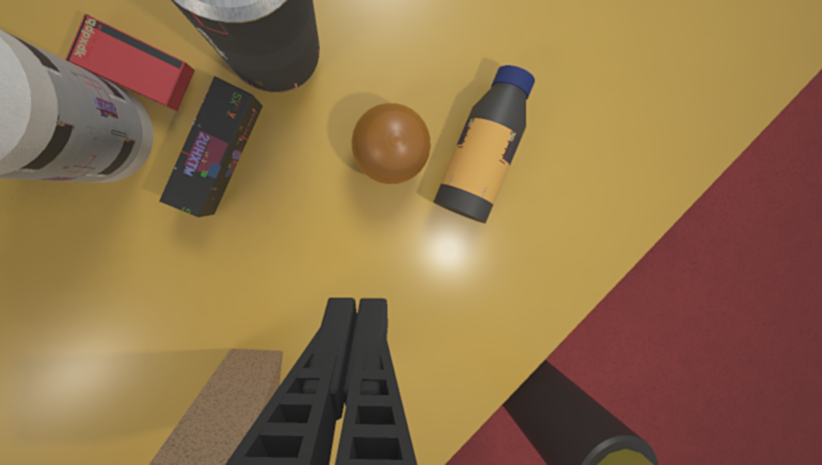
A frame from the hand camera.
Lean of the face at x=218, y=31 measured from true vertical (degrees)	0
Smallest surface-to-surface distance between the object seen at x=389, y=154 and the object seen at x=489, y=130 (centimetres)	1.9
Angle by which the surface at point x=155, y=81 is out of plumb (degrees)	90
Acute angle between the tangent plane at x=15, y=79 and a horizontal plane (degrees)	54
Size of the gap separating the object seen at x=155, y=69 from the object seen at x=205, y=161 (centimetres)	2.5
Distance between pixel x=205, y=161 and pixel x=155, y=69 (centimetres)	7.0
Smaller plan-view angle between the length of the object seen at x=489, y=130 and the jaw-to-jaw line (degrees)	68
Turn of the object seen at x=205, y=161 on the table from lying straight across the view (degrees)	65
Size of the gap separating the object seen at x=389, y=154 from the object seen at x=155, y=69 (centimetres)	11.7
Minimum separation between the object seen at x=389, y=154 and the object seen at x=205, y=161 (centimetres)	6.8
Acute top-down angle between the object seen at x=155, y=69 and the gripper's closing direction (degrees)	24
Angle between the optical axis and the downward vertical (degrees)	12
